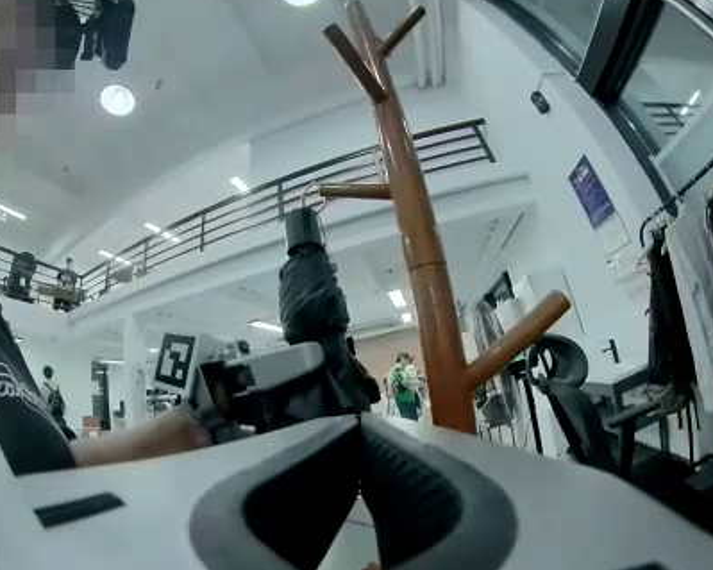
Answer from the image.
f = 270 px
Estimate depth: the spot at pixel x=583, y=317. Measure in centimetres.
184.2 cm
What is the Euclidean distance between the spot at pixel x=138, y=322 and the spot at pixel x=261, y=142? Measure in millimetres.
3255 mm
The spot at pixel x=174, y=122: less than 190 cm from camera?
Nope
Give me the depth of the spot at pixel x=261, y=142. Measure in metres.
3.727 m
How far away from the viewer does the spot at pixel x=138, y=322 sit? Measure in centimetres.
331.8 cm
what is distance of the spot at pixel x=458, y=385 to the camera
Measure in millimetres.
171 mm
